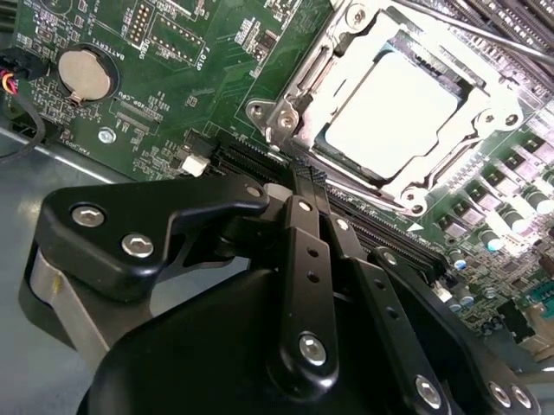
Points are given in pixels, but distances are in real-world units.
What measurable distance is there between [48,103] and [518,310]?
273 millimetres

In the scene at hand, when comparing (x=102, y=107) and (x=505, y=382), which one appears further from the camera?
(x=102, y=107)

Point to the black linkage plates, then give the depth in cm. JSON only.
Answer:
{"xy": [303, 258], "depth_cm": 8.7}

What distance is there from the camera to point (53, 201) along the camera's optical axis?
7.0 cm

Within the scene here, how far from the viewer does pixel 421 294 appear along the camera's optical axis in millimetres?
103

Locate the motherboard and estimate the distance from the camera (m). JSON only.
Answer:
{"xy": [172, 52], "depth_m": 0.135}

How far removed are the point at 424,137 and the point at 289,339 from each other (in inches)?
4.56

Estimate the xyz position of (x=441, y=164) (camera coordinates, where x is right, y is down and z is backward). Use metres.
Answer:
(0.075, -0.019, -0.154)

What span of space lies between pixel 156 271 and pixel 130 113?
10.4 cm

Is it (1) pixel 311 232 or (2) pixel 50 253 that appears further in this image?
(1) pixel 311 232

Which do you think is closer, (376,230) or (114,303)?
(114,303)

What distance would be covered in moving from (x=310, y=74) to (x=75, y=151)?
4.50 inches

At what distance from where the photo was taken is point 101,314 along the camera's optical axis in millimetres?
66

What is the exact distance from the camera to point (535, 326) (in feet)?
0.653

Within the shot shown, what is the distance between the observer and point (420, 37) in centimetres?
12.6

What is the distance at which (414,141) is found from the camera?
0.146m

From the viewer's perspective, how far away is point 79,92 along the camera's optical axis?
0.139 m

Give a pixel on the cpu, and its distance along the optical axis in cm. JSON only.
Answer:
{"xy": [392, 117], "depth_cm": 13.9}

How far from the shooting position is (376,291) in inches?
3.47

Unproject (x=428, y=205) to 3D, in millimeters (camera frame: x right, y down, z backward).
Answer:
(77, 0, -172)
